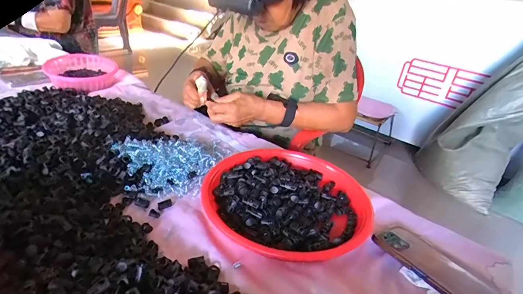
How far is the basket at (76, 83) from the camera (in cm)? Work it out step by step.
Edge pixels: (41, 67), (115, 77)
True size ≈ 20.5 cm
Apparent size = √((115 - 41)² + (77 - 67)²) = 75 px
Focal length ≈ 310 px
Distance from the camera = focal length · true size / apparent size = 310 · 20.5 / 75 = 84.7 cm
